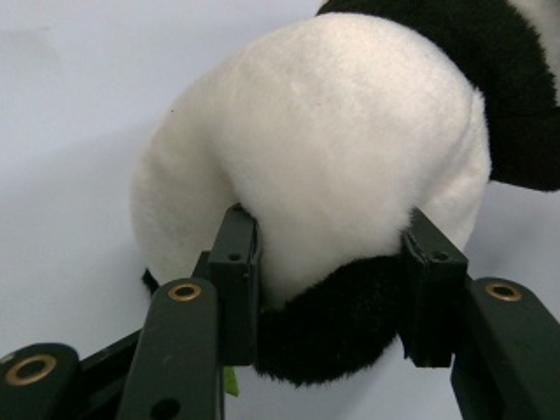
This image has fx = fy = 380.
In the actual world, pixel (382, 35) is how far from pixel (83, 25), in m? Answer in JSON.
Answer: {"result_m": 0.23}
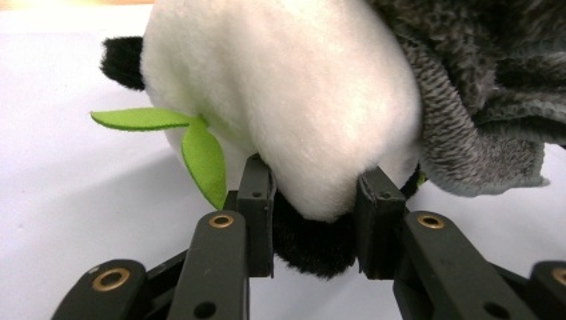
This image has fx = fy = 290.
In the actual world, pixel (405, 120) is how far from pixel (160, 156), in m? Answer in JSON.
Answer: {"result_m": 0.16}
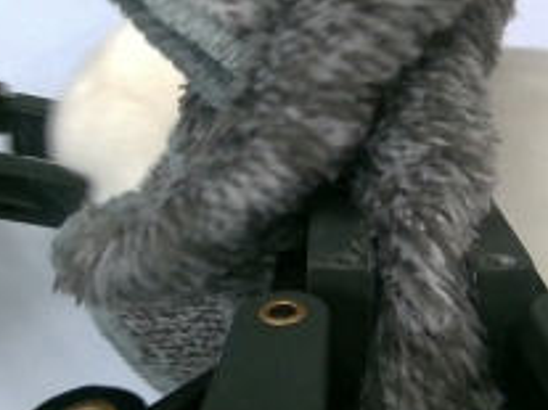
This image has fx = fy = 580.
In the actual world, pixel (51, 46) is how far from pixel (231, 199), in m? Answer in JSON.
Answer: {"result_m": 0.32}
